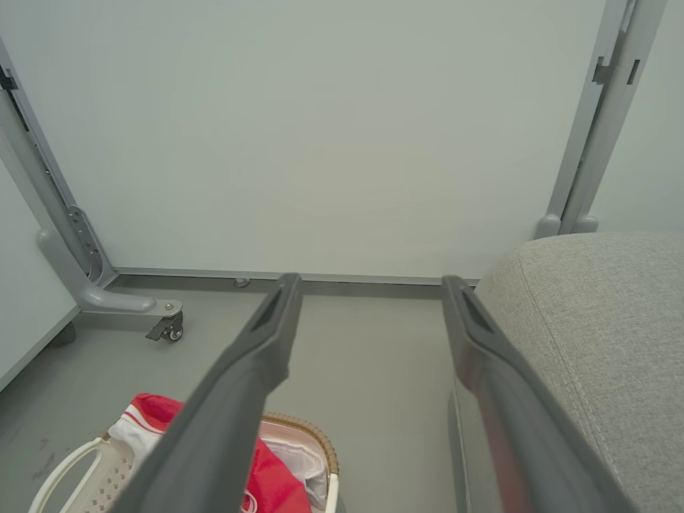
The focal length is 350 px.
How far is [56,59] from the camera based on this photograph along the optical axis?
59.6cm

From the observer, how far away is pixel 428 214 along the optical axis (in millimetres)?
679

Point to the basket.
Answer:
(63, 474)

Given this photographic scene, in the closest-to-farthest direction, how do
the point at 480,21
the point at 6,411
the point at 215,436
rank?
1. the point at 215,436
2. the point at 480,21
3. the point at 6,411

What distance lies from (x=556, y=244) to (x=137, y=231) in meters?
0.81

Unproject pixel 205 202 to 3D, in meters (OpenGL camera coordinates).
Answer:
(-0.277, 0.111, -0.725)

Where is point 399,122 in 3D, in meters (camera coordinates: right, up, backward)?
(0.099, 0.228, -0.592)

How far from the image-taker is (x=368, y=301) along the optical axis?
32.52 inches

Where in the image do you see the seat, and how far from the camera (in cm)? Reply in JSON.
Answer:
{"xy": [674, 343], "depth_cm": 23.8}

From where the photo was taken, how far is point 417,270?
2.485 feet

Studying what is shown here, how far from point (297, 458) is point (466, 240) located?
1.629ft

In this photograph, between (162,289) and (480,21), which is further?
(162,289)

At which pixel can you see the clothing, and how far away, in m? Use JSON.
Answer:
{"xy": [152, 415], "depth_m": 0.434}

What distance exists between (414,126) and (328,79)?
16.3cm

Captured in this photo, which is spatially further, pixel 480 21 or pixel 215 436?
pixel 480 21

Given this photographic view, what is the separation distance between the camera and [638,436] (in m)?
0.20

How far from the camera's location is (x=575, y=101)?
538 mm

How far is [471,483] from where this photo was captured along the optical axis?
1.197 ft

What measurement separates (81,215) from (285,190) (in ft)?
1.52

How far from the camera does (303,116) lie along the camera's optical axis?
0.61m
